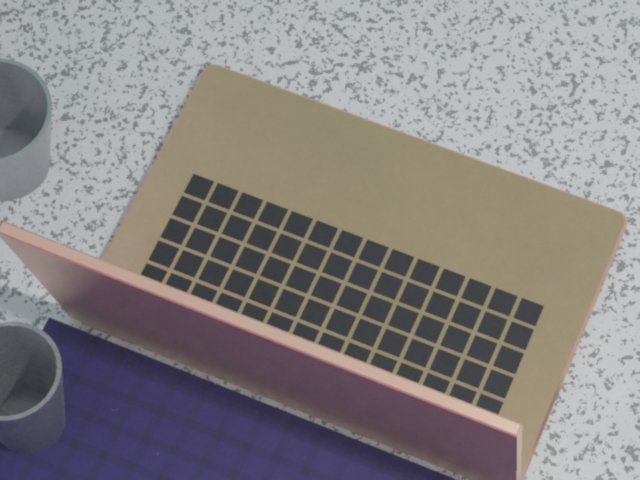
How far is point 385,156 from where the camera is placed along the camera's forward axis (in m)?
1.358

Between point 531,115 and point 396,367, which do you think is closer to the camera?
point 396,367

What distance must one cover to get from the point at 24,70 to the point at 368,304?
0.286 meters

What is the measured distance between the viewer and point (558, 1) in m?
1.427

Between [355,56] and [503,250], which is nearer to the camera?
[503,250]

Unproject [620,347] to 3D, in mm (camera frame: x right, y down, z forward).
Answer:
(204, 73, 1302)

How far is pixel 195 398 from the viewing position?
129.2 cm

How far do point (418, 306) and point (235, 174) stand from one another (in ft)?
0.537

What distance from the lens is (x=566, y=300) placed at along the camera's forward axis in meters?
1.305

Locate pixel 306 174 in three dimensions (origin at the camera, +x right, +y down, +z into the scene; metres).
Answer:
(-0.010, -0.046, 1.353)

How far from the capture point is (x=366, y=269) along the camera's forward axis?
4.324ft

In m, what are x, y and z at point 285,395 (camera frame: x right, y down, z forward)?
(-0.022, 0.101, 1.249)

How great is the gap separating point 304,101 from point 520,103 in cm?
15.6

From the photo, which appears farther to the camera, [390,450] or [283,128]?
[283,128]

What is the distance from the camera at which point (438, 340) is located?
4.246ft

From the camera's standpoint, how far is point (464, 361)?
1286 millimetres

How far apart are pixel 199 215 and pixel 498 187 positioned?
0.689 feet

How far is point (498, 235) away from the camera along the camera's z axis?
4.358ft

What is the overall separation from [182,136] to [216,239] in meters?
0.086

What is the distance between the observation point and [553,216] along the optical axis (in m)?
1.334

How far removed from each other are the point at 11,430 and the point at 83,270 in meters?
0.152
